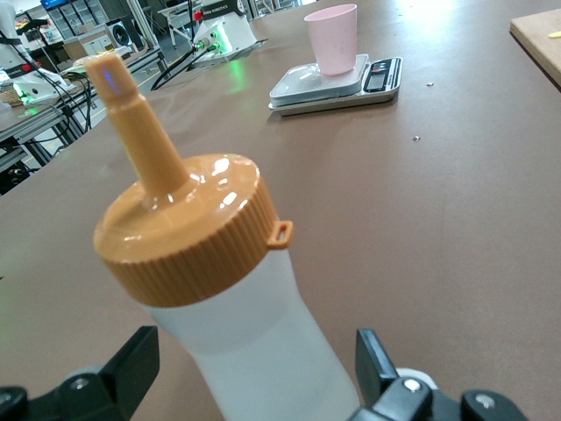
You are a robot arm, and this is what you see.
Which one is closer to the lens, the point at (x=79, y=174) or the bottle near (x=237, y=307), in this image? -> bottle near (x=237, y=307)
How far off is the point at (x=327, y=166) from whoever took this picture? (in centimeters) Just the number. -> 39.8
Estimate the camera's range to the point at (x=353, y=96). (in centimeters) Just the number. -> 48.9
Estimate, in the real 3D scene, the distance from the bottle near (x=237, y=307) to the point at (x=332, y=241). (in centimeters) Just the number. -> 21.0
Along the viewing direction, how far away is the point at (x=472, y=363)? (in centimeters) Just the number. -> 19.0
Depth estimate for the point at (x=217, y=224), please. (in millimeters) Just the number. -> 83
